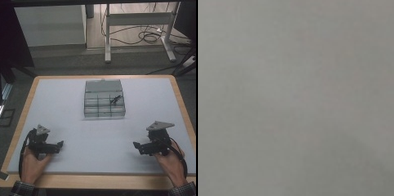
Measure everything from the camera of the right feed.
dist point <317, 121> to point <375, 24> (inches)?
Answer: Close to 1.7 inches.
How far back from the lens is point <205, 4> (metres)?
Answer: Its depth is about 0.170 metres.
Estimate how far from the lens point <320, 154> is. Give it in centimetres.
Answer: Estimated at 14.0 centimetres.
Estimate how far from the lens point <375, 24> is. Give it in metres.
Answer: That's 0.158 metres.
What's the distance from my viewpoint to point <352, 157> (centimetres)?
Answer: I'd say 13.8 centimetres.
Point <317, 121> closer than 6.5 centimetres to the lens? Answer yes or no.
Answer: no
